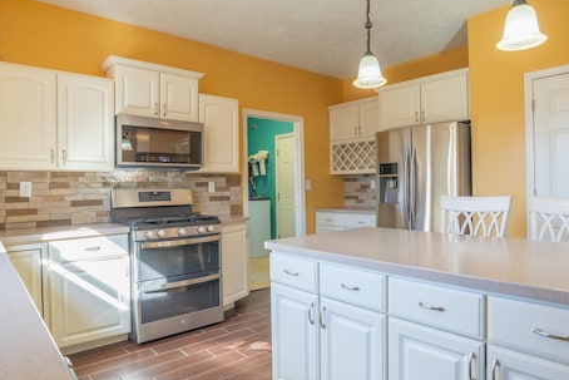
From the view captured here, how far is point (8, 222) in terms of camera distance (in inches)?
114

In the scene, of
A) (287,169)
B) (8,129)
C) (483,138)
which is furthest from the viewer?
(287,169)

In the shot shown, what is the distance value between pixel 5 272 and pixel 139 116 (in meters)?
1.91

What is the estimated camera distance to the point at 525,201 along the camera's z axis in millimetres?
3025

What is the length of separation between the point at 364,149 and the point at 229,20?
2.28 meters

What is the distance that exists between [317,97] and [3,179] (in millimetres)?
3505

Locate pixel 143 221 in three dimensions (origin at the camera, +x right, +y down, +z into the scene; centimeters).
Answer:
(-109, 24, 303)

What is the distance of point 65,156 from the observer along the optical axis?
9.57ft

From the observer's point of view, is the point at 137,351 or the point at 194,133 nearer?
the point at 137,351

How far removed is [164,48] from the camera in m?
3.71

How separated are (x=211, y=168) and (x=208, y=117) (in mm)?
490

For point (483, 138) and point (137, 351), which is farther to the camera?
point (483, 138)

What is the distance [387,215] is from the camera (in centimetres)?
385

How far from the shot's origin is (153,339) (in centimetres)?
294

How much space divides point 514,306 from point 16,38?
3599 mm

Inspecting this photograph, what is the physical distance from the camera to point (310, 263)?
1.82 meters

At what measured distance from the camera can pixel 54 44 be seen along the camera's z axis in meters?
3.12

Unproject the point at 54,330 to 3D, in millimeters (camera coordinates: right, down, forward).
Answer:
(-1518, 929, 2605)

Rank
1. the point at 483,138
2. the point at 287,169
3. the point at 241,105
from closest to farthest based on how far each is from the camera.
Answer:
1. the point at 483,138
2. the point at 241,105
3. the point at 287,169

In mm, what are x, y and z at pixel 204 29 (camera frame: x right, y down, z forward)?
(-739, -1502, 3619)

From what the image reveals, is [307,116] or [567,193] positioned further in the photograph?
[307,116]

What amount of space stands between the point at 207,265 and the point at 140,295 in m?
0.56

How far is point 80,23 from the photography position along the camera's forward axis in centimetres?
324
